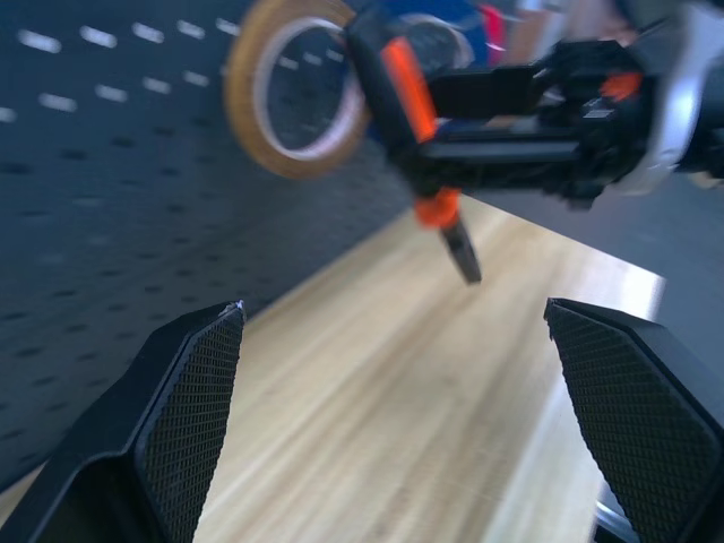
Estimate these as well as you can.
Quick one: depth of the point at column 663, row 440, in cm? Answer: It's roughly 6.6cm from the lens.
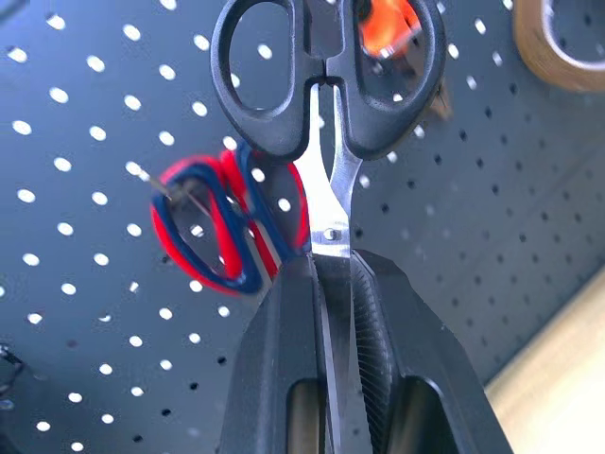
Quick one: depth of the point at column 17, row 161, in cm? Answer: It's roughly 18.0cm from the lens.
